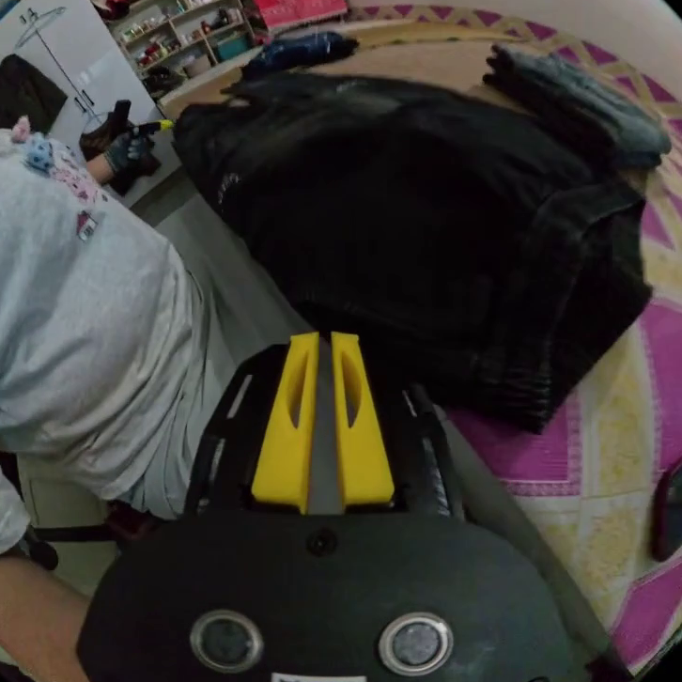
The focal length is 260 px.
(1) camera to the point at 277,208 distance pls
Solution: 9.6in.
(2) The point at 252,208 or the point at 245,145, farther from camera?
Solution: The point at 245,145.
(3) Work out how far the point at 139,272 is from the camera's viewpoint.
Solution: 9.5in.
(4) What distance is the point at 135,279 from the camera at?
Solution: 9.3in.
